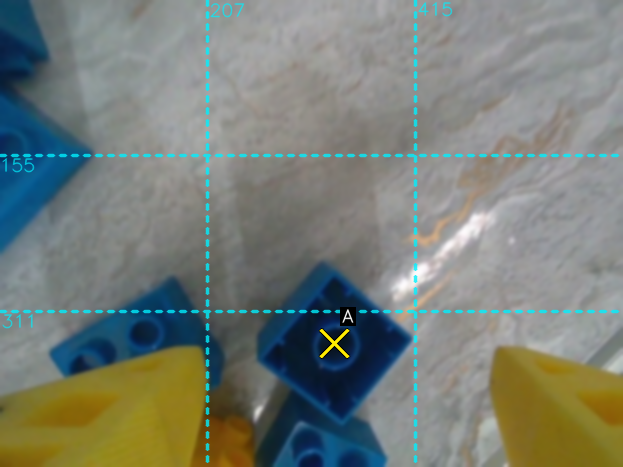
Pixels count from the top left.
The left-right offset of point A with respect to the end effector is 0.4 centimeters left.
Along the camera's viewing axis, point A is 12.4 centimeters out.
